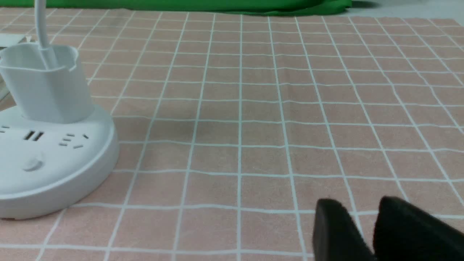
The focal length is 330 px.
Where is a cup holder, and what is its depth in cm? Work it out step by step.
Location: (45, 83)
Edges: (33, 43), (56, 123)
Apparent size = √((56 - 33)² + (123 - 43)²) = 83 px
Actual size ≈ 7.5 cm
Depth = focal length × actual size / apparent size = 330 × 7.5 / 83 = 29.8 cm
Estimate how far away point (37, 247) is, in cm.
24.7
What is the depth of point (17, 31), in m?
0.55
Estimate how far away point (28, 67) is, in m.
0.30
